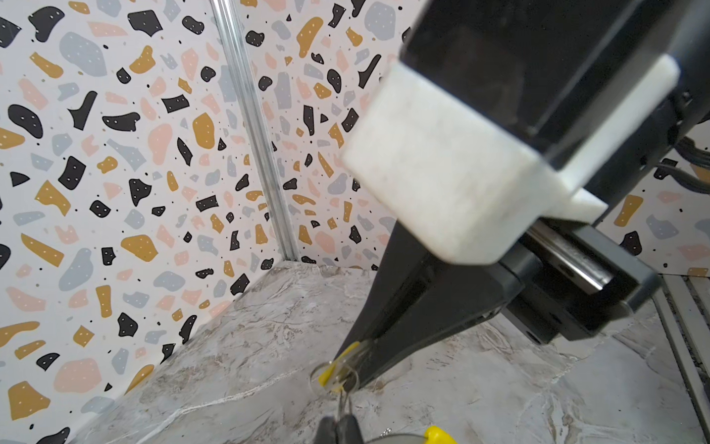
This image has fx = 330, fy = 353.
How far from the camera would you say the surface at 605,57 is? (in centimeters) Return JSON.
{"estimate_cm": 4.6}

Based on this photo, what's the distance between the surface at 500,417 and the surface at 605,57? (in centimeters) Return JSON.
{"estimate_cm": 43.1}

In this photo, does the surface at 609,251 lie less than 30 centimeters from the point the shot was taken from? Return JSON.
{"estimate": true}

